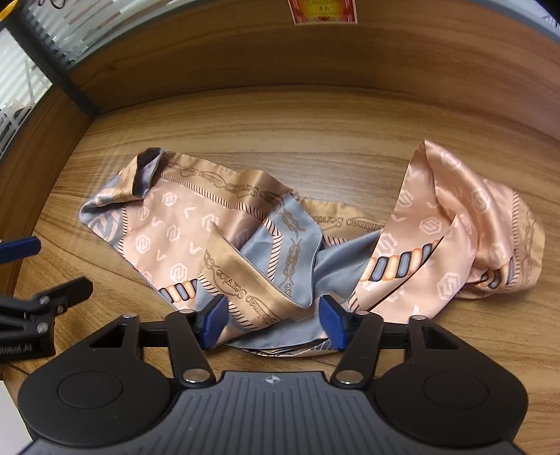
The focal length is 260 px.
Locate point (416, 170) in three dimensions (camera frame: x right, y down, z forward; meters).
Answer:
(0.119, -0.056, 0.190)

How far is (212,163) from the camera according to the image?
0.804 feet

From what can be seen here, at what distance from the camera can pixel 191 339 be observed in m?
0.07

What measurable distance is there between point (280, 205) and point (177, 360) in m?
0.15

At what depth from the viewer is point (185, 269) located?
0.21m

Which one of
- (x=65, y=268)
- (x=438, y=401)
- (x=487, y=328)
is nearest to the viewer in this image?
(x=438, y=401)

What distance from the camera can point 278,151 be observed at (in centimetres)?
23.4

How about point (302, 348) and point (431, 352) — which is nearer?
point (431, 352)

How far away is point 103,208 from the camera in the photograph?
10.30 inches

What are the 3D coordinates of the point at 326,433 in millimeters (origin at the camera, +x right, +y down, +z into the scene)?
(10, 37, 39)

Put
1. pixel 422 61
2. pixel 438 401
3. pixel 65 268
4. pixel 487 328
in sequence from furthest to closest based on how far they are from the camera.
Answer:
pixel 65 268, pixel 422 61, pixel 487 328, pixel 438 401

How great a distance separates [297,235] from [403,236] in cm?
7.3

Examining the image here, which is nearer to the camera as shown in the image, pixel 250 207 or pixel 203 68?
pixel 250 207

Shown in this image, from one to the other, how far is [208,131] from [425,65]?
0.25 metres

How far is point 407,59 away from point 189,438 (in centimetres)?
30.3

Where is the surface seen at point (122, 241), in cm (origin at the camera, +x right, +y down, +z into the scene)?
(-15.9, 0.4, 24.1)

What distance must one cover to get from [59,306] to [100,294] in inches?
4.40

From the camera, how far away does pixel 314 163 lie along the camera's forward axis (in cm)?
21.9

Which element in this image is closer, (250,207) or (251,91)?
(250,207)

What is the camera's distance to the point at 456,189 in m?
0.15

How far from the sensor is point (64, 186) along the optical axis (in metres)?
0.34

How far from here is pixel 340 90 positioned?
24.9 cm
